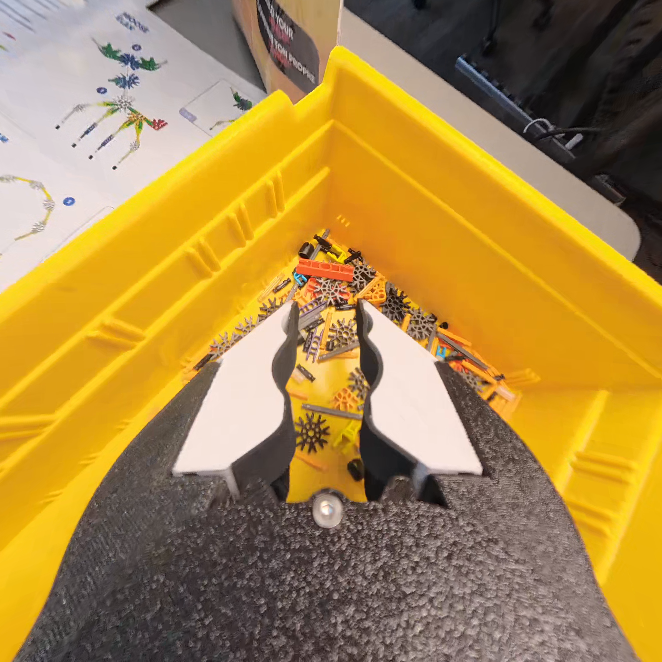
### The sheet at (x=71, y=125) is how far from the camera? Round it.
approximately 8 in

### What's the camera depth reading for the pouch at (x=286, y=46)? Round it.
approximately 6 in

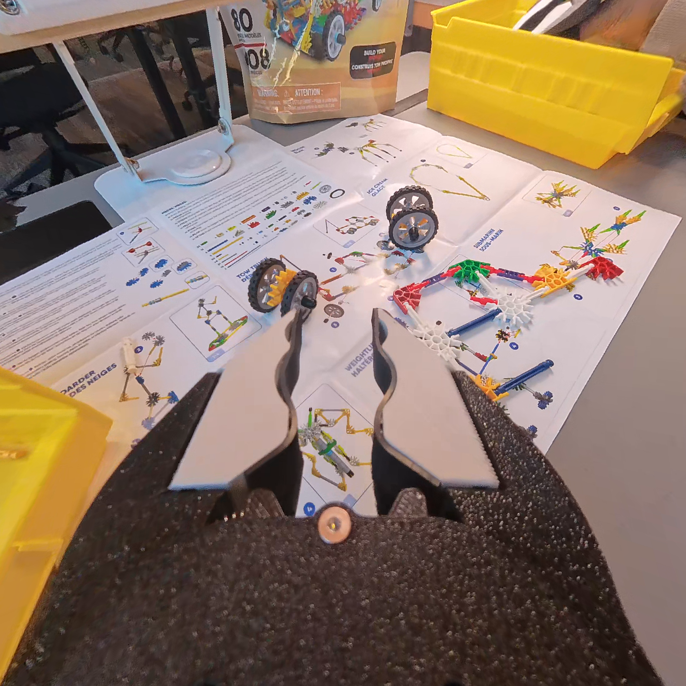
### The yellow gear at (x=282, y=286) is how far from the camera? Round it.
approximately 9 in

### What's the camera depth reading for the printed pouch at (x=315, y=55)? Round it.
approximately 15 in

